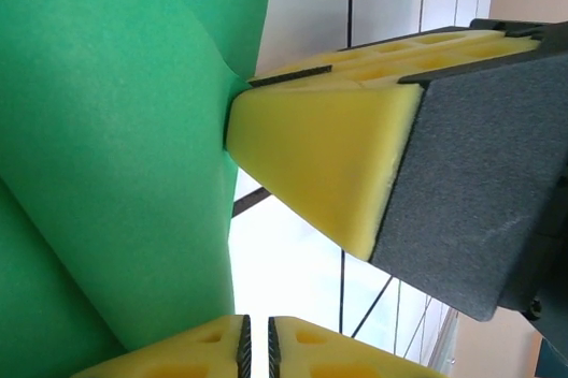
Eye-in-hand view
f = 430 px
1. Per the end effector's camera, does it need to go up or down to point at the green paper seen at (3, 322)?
up
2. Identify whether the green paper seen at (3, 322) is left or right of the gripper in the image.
left
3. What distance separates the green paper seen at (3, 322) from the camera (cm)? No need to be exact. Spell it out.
six centimetres
